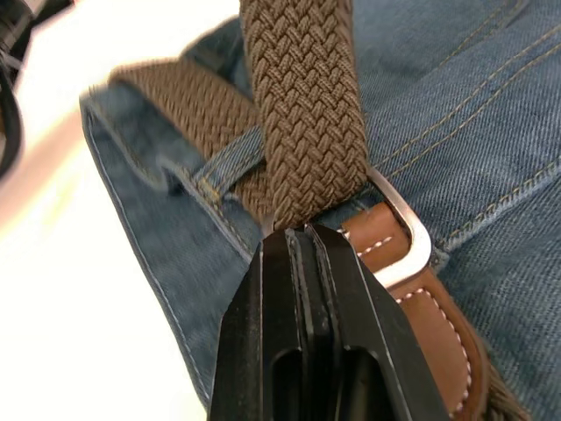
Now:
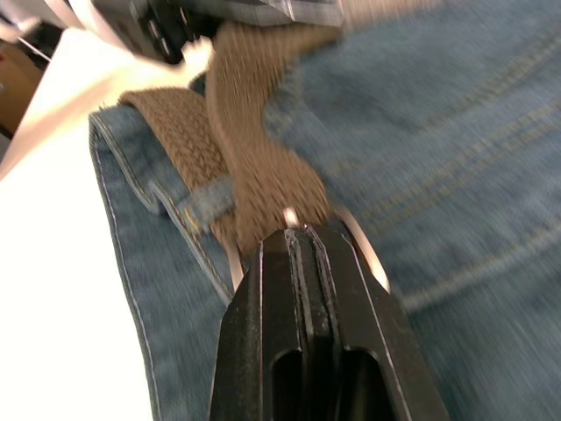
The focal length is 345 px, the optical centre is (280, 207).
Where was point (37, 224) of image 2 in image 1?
[38, 223]
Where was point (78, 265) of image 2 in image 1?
[89, 255]
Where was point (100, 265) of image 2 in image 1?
[112, 251]
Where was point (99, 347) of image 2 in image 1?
[125, 330]
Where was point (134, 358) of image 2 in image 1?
[164, 334]
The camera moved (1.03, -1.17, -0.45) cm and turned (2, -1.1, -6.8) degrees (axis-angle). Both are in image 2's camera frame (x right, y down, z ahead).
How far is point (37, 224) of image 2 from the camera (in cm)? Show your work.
Same point in image 1: (38, 223)
Lens distortion: small
Corrected for the turn = (38, 223) rotated by (-2, 1.1, 6.8) degrees = (47, 207)
Disparity in y = 207 - 224 = -17 px
Pixels from centre = 207 - 207 = 0 px
Depth = (focal length * move down - pixels from centre * move ahead) / disparity = (345 * (-1.17) - 0 * (-0.45)) / (-17) = (-403.65 - 0) / (-17) = -403.65 / (-17) = 23.7 cm
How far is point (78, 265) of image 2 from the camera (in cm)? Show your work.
Same point in image 1: (89, 255)
Lens distortion: small
Corrected for the turn = (89, 255) rotated by (-2, 1.1, 6.8) degrees = (92, 244)
Disparity in y = 244 - 265 = -21 px
Pixels from centre = 244 - 207 = 37 px
Depth = (focal length * move down - pixels from centre * move ahead) / disparity = (345 * (-1.17) - 37 * (-0.45)) / (-21) = (-403.65 - (-16.65)) / (-21) = -387 / (-21) = 18.4 cm
